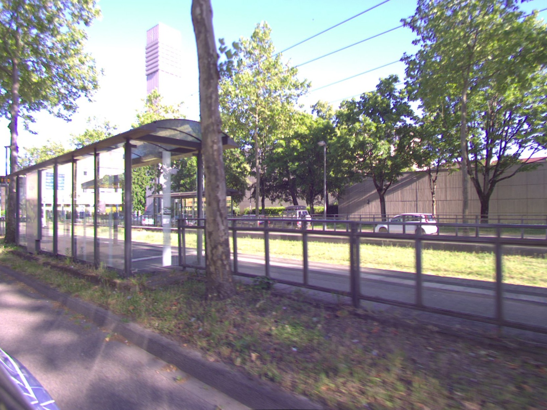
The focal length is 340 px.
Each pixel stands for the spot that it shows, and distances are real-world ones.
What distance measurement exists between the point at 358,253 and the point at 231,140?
21.6 feet

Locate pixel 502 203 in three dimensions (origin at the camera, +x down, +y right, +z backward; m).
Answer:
(-0.13, 22.06, -31.82)

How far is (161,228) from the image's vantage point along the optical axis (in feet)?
20.5

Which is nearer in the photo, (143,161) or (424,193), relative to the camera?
(143,161)

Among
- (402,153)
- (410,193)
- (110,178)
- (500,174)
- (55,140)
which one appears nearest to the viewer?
(110,178)

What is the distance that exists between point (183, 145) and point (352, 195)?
124 feet

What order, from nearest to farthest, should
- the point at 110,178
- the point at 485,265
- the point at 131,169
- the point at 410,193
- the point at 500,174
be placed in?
the point at 131,169
the point at 110,178
the point at 485,265
the point at 500,174
the point at 410,193

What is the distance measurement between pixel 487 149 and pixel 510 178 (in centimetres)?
540

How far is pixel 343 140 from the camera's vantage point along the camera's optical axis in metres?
27.9

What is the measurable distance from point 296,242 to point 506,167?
21669 mm

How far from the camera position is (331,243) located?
14193 mm

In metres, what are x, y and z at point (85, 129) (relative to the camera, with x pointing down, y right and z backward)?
(-7.64, -19.54, -36.57)

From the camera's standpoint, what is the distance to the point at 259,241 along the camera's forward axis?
56.6 feet

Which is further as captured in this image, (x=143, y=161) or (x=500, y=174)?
(x=500, y=174)

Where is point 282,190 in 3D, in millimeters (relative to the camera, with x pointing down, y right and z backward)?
(-2132, 1340, -50292)

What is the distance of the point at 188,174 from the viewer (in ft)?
151

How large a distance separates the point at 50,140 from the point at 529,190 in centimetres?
5660

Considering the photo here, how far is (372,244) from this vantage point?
42.4 ft

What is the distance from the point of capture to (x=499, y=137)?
2330 cm

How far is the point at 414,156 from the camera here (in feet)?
95.5

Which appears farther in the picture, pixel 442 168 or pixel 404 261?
pixel 442 168

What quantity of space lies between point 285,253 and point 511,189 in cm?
3018

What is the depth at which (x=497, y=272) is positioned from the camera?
7.08 m
